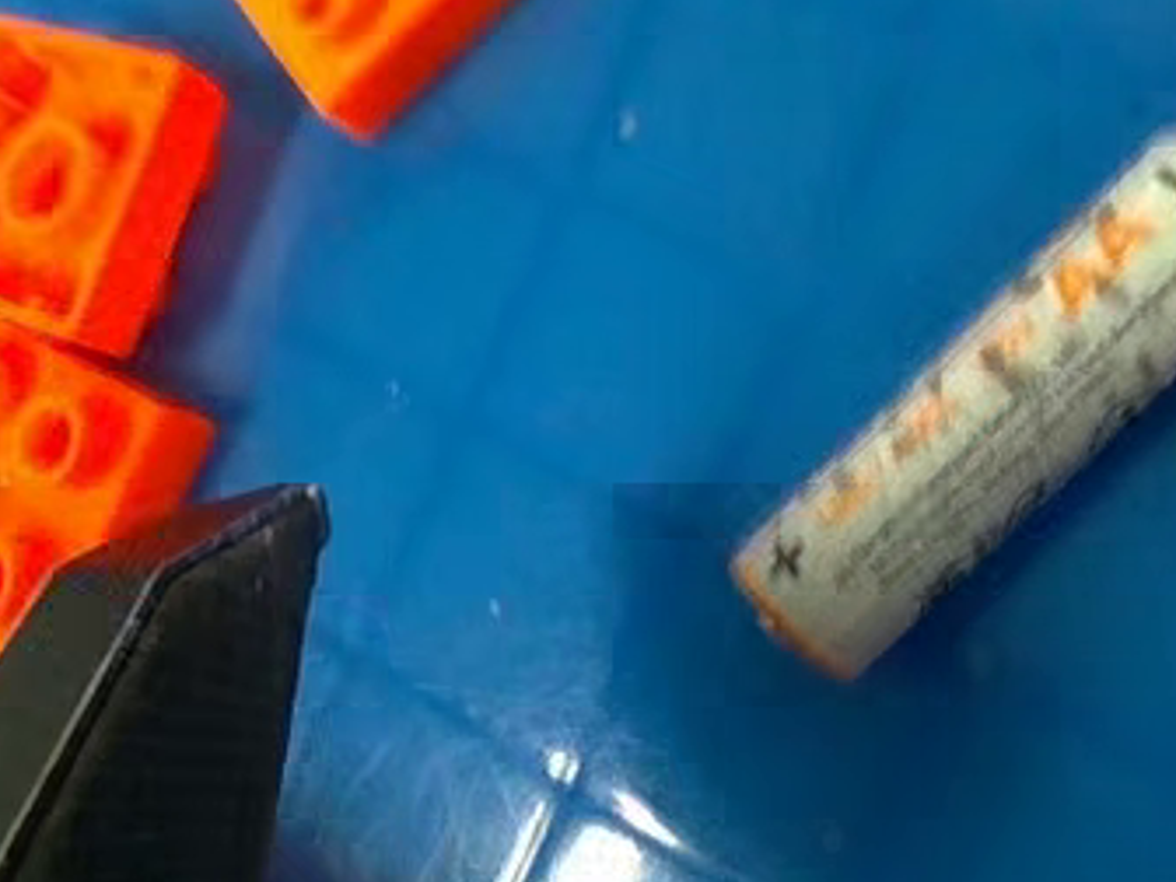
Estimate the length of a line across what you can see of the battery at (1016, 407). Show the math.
Physical span ≈ 1.4 cm
Endpoints: (953, 340), (1078, 472)
Span in pixels = √((1078 − 953)² + (472 − 340)²) = 182 px
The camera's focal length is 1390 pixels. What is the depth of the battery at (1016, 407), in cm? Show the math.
Distance from the camera = focal length × physical span / span in pixels = 1390 × 1.4 / 182 = 10.7 cm
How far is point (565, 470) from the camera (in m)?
0.136
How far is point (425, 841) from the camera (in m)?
0.134
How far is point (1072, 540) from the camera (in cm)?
11.3
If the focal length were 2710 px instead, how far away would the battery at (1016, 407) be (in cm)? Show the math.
Distance from the camera = focal length × physical span / span in pixels = 2710 × 1.4 / 182 = 20.8 cm
